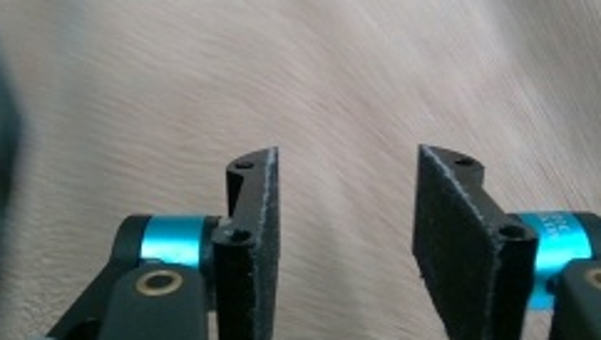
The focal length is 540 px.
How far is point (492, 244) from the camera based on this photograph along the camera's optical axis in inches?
2.95

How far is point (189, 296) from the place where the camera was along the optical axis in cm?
6.6

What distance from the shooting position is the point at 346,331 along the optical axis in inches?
6.52

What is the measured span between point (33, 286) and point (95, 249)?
24mm

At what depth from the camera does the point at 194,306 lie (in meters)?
0.065

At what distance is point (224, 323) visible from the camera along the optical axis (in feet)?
0.253

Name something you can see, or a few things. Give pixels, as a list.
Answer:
- towel [512,26]

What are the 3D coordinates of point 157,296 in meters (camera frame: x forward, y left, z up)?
(0.066, 0.018, -0.016)

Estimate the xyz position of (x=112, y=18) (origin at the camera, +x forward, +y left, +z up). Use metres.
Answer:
(0.217, 0.076, 0.061)

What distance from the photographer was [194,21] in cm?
21.3

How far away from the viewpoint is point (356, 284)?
0.563 feet

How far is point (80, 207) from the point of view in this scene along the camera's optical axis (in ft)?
0.615
